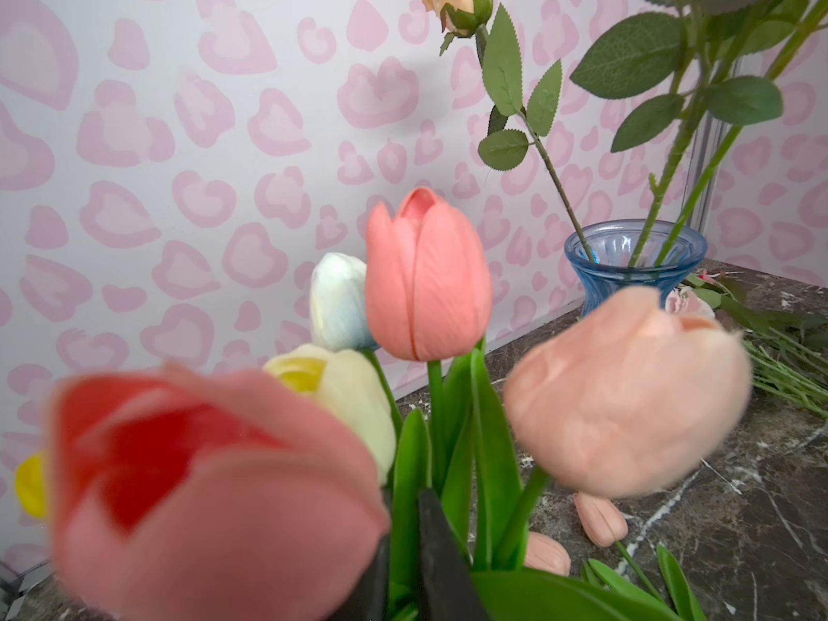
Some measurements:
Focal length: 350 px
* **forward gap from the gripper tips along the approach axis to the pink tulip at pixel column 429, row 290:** 1.4cm
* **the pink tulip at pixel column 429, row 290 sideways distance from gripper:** 0.6cm right
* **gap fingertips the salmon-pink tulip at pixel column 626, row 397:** 6.2cm
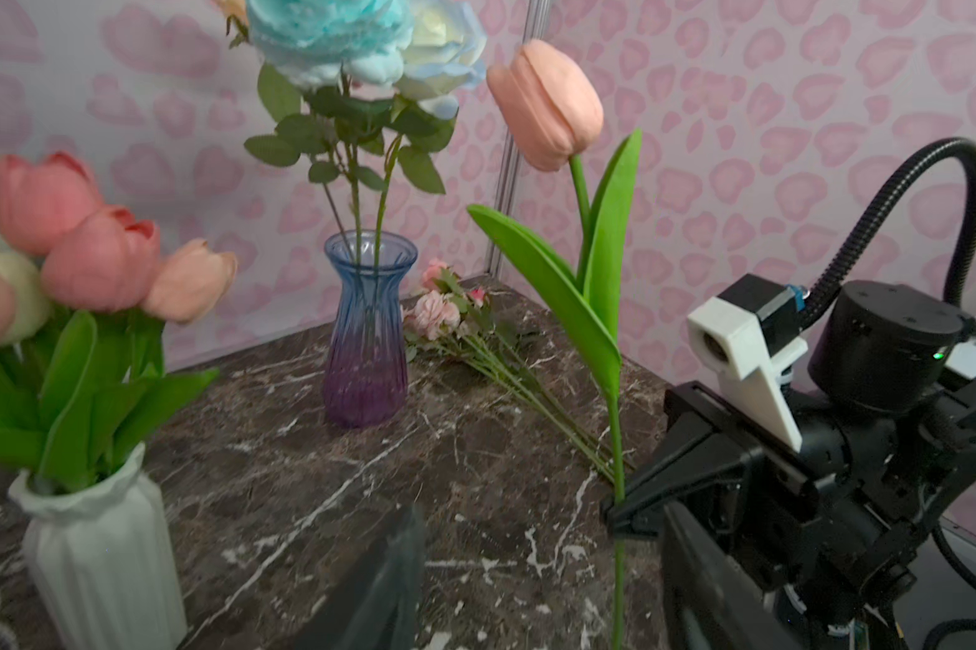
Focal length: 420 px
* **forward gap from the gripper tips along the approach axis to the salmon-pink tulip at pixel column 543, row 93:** 9.6cm
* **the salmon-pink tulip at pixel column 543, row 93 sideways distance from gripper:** 0.1cm right
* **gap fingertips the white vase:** 30.2cm
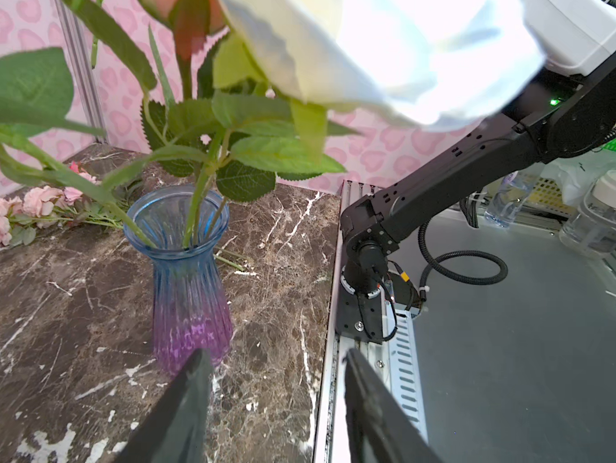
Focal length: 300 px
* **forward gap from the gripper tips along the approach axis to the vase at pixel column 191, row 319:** 17.7cm
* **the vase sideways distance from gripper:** 9.3cm left
